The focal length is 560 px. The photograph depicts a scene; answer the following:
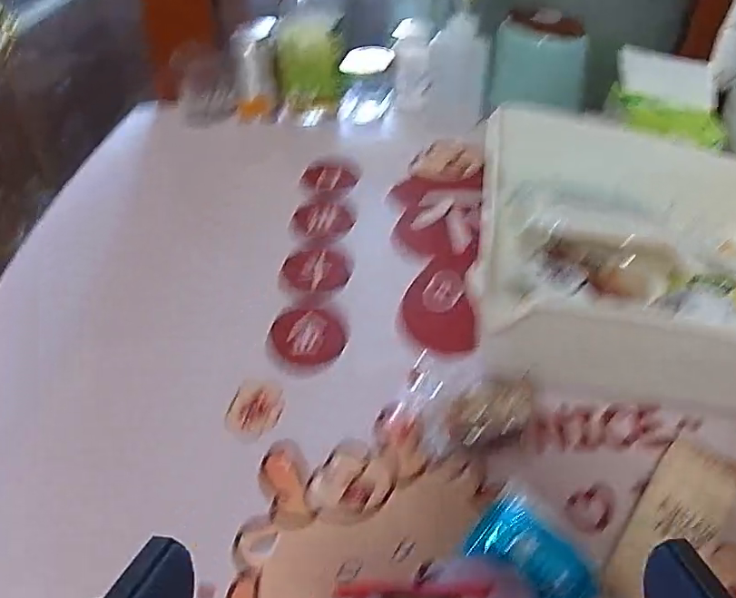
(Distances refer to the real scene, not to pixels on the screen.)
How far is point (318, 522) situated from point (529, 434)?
0.14m

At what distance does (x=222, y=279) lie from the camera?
42.7 centimetres

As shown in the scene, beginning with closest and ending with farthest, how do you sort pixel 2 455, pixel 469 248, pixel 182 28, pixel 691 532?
pixel 691 532 < pixel 2 455 < pixel 469 248 < pixel 182 28

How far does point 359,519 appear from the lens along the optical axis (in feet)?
0.94

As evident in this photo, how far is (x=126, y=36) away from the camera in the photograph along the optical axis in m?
0.66

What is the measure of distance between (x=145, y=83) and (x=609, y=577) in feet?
2.60

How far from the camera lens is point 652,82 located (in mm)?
557

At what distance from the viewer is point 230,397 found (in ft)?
1.14

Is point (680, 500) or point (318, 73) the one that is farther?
point (318, 73)

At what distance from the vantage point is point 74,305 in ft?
1.36

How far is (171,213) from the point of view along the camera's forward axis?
1.623ft

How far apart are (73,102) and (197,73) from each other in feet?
0.97

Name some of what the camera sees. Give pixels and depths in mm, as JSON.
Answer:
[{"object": "blue packet", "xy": [528, 563], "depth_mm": 242}, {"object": "pink cartoon tablecloth", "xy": [98, 408], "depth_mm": 341}]

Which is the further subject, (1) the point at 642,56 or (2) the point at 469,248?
(1) the point at 642,56

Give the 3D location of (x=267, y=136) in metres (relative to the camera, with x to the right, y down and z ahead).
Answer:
(-0.112, -0.182, 0.595)

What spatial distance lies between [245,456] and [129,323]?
15.5cm

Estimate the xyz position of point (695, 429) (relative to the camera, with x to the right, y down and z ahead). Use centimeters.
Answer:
(22.1, 8.2, 32.2)

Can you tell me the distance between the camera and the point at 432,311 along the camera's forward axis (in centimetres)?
39.9
